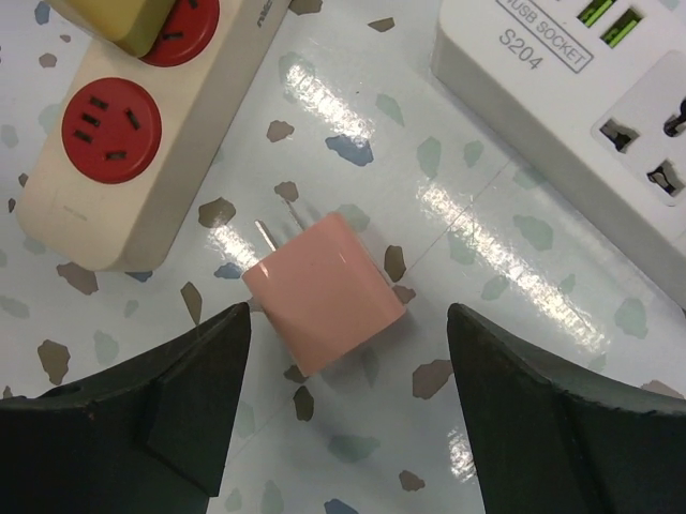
Prompt: If pixel rows were numbered from the bottom of the photo upward, which of the yellow plug or the cream power strip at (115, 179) would sit on a higher-numbered row?
Response: the yellow plug

Prompt: Does the right half of the photo contain more or less of the cream power strip than the left half?
Response: less

Prompt: Splitting the photo down the middle, which half would be wrong to throw away if the yellow plug is needed, left or right?
Response: left

